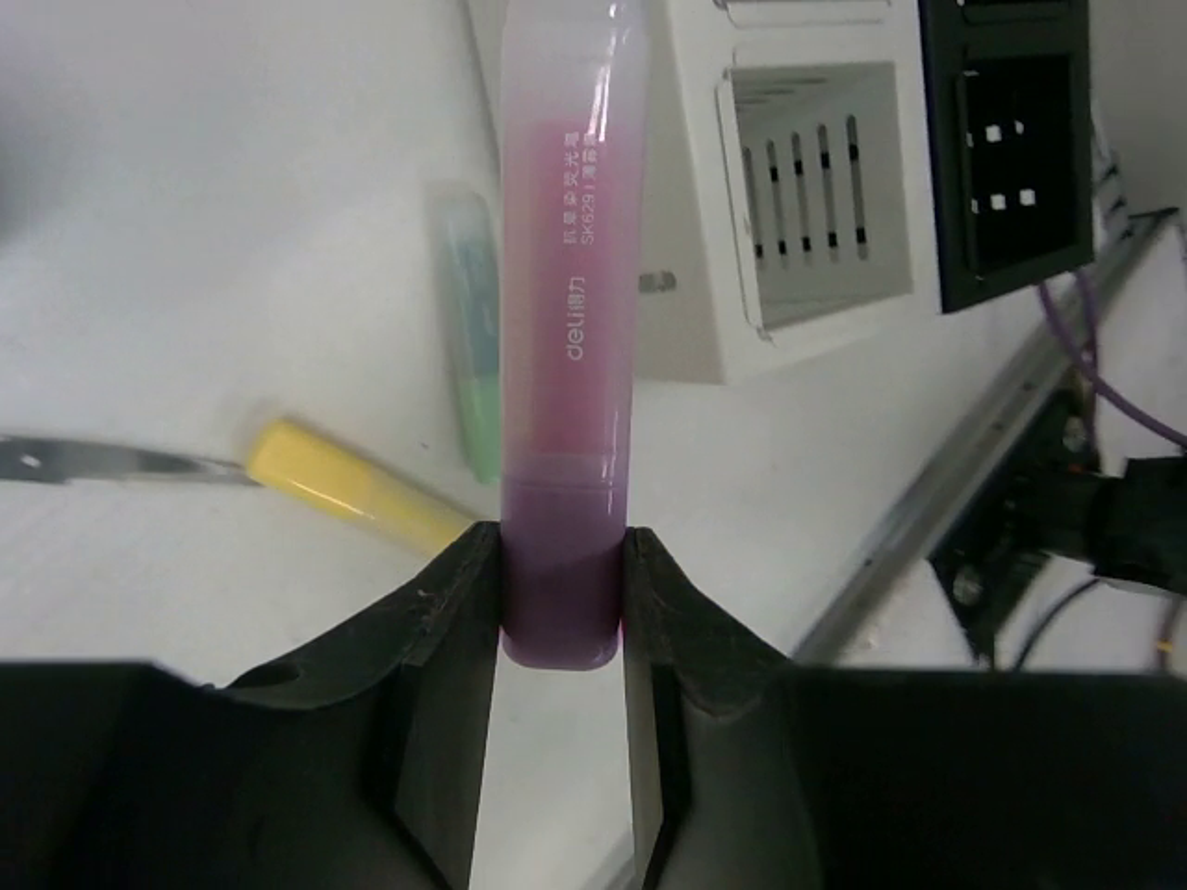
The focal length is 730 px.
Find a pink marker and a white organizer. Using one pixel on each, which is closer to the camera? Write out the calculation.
Pink marker: at (572, 334), depth ≈ 12.1 cm
White organizer: at (690, 306), depth ≈ 21.4 cm
Depths: 12.1 < 21.4
Closer to the camera: pink marker
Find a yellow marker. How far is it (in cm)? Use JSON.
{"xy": [353, 486], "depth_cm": 27.2}
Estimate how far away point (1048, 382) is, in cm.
53.2
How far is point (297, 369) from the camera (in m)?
0.271
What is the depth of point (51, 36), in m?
0.222
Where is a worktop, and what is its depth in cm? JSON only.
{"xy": [223, 223], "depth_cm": 25.2}
